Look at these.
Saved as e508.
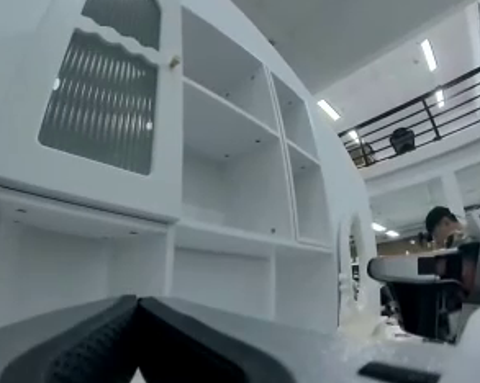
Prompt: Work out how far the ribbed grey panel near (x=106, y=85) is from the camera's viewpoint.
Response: 33.6 centimetres.

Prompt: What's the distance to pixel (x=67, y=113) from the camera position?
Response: 27.6 centimetres.

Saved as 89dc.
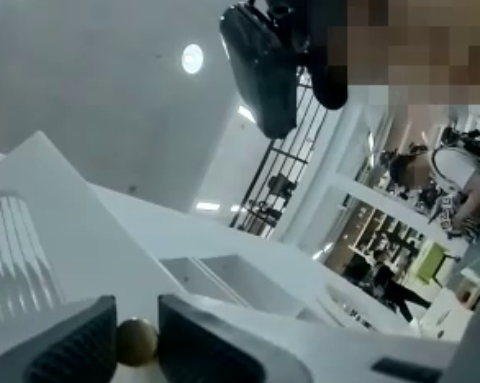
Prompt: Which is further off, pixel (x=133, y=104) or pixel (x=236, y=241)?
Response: Pixel (x=133, y=104).

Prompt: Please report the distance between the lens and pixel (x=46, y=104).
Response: 302.4 centimetres.

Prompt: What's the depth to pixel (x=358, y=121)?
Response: 435.7 centimetres.

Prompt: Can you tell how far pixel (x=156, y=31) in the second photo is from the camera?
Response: 383.1 centimetres.

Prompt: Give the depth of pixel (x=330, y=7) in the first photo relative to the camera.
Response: 439.7 centimetres.

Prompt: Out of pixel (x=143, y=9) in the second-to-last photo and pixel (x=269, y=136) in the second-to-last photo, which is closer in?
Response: Pixel (x=143, y=9) in the second-to-last photo.

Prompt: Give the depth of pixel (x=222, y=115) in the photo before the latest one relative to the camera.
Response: 64.7 centimetres.

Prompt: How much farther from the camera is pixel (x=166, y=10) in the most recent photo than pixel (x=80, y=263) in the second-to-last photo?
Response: 332.0 centimetres.

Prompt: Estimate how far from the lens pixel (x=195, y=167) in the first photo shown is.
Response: 80.4 centimetres.

